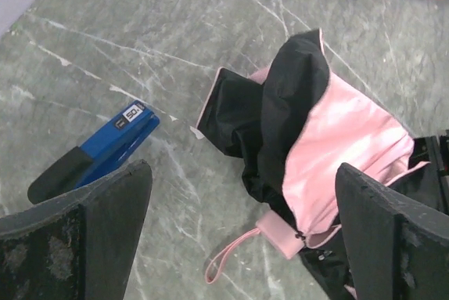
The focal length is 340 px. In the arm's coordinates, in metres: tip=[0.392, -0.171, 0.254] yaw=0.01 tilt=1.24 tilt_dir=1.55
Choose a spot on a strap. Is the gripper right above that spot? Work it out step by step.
Strap: pixel (253, 233)
Where the gripper would land: (233, 221)
Error right in the image ≈ 0.023 m
Error up in the image ≈ -0.013 m
Image right, in the arm's axes = (cos(yaw), sin(yaw)) = (cos(0.01), sin(0.01)) = (1.000, 0.010)
Image up, in the arm's axes = (-sin(yaw), cos(yaw)) = (-0.010, 1.000)
Move = error right × image right + error up × image up = 0.023 × (1.000, 0.010) + (-0.013) × (-0.010, 1.000) = (0.023, -0.013) m
Goal = tip + move = (0.392, -0.171) + (0.023, -0.013) = (0.415, -0.184) m
Length of the move = √(0.023² + (-0.013)²) = 0.026 m
Lined up (within 0.02 m)? 0.026 ≥ 0.02, so no
